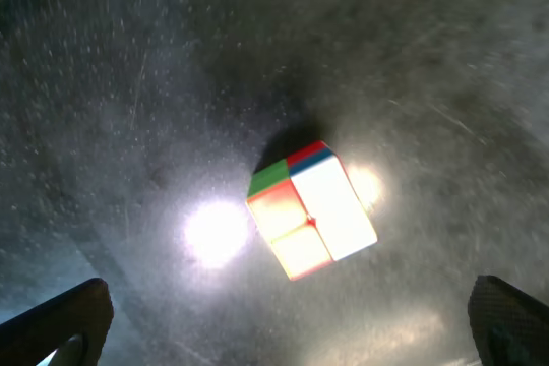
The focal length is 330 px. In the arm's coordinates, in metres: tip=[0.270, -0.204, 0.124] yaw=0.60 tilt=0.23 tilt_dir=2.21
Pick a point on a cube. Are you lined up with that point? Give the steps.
Cube: at (311, 207)
Spot straight below the gripper: (273, 210)
Error right in the image ≈ 0.018 m
Error up in the image ≈ 0.002 m
Image right, in the arm's axes = (cos(yaw), sin(yaw)) = (cos(0.60), sin(0.60)) = (0.825, 0.565)
Image up, in the arm's axes = (-sin(yaw), cos(yaw)) = (-0.565, 0.825)
Move = error right × image right + error up × image up = 0.018 × (0.825, 0.565) + 0.002 × (-0.565, 0.825) = (0.014, 0.012) m
New position = tip + move = (0.270, -0.204) + (0.014, 0.012) = (0.284, -0.192) m
Length of the move = √(0.014² + 0.012²) = 0.018 m
Lined up (within 0.02 m)? 0.018 < 0.02, so yes
